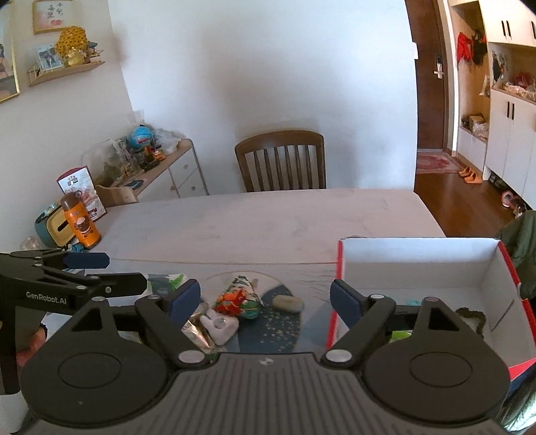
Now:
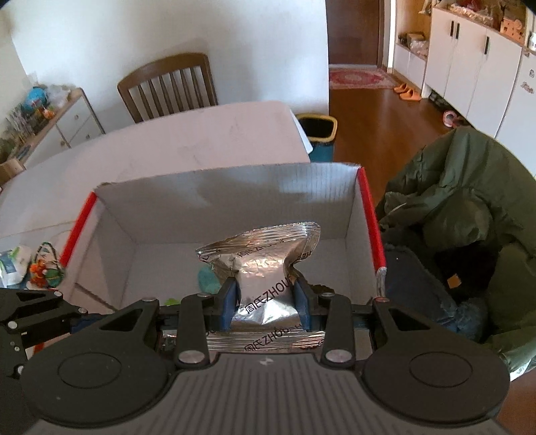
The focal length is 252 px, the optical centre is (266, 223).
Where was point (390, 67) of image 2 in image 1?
[454, 150]
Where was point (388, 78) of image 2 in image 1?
[453, 161]
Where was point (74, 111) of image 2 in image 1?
[185, 160]
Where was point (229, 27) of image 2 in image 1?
[339, 112]
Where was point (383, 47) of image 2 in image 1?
[448, 130]
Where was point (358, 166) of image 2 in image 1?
[497, 240]
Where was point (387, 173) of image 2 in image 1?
hidden
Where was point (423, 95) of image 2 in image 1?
[484, 178]
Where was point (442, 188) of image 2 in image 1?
[515, 260]
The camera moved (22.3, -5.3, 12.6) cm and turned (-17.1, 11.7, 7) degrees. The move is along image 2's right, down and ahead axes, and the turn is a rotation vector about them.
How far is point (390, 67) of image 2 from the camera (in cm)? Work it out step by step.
Same point in image 1: (454, 150)
Lens distortion: too large to triangulate
Estimated depth ~ 214.5 cm
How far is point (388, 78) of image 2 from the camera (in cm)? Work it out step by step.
Same point in image 1: (453, 161)
Lens distortion: too large to triangulate
Estimated depth ~ 211.1 cm
